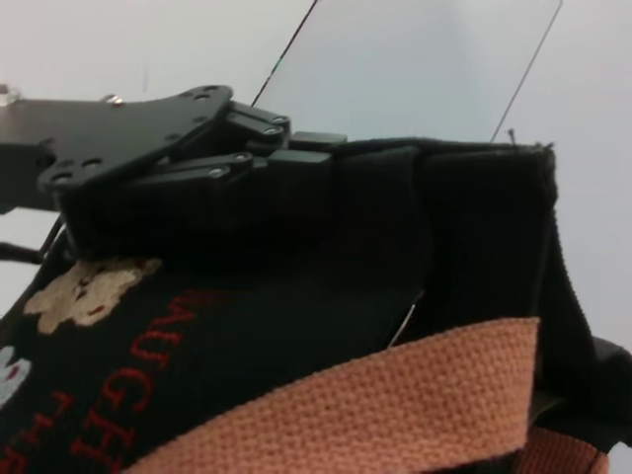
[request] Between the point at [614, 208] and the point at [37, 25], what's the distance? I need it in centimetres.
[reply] ~54.0 cm.
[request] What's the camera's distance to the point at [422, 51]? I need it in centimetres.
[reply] ~64.7 cm.
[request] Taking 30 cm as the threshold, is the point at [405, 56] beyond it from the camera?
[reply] Yes.
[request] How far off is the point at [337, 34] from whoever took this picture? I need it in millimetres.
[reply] ~715 mm.
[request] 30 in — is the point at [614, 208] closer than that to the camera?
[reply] Yes.
